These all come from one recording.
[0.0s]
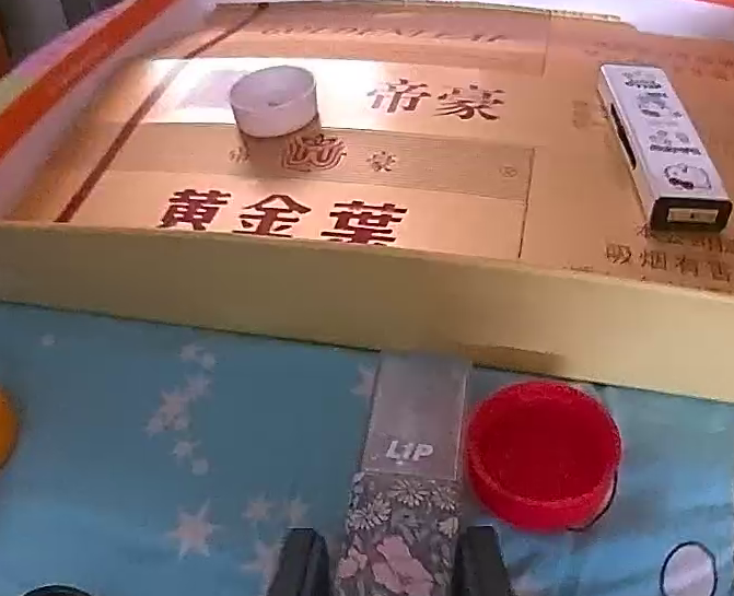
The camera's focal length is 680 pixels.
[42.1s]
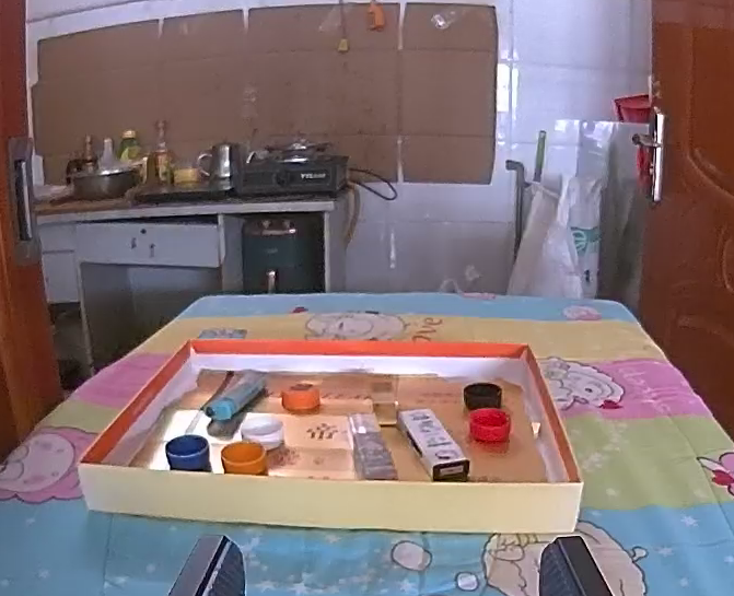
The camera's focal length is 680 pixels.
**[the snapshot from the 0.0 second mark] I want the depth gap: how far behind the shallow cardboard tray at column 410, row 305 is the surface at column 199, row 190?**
Around 6.9 centimetres.

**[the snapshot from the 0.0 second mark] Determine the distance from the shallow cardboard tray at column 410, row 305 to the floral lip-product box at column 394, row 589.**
Around 6.4 centimetres.

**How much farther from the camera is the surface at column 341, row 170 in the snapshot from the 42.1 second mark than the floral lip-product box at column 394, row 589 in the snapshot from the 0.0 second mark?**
195.7 centimetres.

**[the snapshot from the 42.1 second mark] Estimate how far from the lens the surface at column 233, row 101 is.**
Around 240.8 centimetres.

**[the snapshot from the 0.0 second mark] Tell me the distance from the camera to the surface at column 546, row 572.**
Around 11.6 centimetres.

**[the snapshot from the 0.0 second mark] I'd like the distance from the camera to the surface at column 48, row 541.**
Around 13.0 centimetres.

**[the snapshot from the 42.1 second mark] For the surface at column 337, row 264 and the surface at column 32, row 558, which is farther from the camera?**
The surface at column 337, row 264.

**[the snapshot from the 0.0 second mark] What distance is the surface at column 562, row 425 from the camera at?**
Around 12.9 centimetres.

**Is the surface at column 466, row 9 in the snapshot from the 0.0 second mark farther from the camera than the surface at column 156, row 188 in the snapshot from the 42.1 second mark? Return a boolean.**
False

